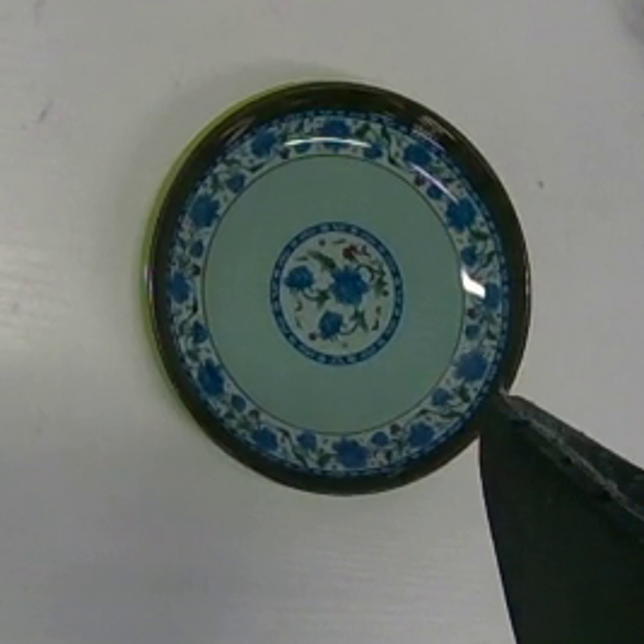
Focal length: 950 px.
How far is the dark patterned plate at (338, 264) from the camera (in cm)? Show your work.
Real size ≈ 14.9 cm
Opposite edges: (228, 449), (444, 124)
Size in pixels = √((444 - 228)² + (449 - 124)²) = 390 px
Distance = focal length × real size / size in pixels = 950 × 14.9 / 390 = 36.3 cm
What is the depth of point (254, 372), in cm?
34.6
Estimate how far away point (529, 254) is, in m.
0.39
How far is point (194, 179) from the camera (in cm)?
33.4
